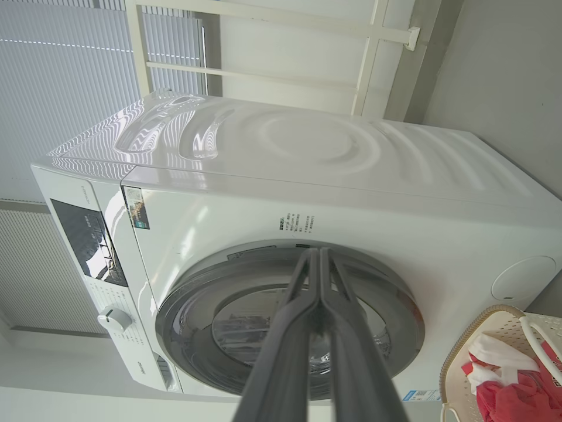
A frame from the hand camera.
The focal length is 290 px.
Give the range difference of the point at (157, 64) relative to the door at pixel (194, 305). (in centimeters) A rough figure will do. 74 centimetres
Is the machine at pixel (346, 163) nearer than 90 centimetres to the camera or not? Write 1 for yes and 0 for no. 1
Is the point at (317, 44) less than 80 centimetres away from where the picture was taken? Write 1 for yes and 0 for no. 0
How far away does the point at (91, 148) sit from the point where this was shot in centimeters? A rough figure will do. 46 centimetres
